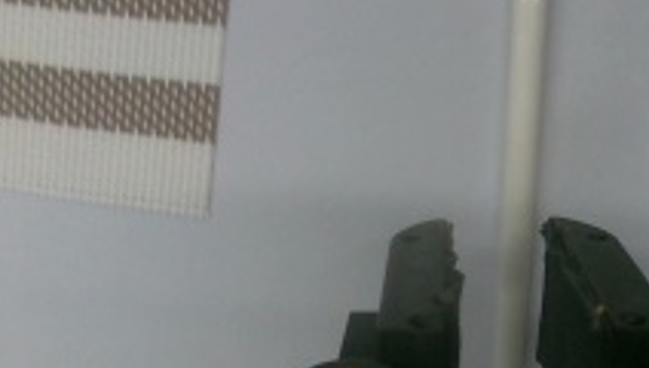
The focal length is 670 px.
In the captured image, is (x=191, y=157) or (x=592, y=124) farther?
(x=191, y=157)

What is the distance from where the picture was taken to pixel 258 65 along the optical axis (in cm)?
13.4

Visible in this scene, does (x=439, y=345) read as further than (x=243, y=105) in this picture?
No

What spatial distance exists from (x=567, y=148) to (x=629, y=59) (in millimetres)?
19

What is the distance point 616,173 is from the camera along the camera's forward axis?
116mm

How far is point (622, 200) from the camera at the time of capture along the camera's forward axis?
0.115m

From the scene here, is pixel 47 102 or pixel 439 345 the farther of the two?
pixel 47 102

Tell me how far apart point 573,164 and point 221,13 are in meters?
0.073

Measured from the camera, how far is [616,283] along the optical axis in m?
0.072

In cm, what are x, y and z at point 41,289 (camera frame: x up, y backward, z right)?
(-2.2, -15.0, -5.8)

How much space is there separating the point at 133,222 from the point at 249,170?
2.7cm

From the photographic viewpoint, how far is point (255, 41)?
0.134 m

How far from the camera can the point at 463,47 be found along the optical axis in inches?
4.83

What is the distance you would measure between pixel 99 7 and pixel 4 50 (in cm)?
2.3

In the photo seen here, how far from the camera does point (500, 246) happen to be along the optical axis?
122 millimetres

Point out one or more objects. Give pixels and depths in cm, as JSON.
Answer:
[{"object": "single white chopstick", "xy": [528, 75], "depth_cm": 11.9}]

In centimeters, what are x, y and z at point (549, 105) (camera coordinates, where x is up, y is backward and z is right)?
(1.4, -11.9, 4.1)

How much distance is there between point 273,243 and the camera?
0.135 metres
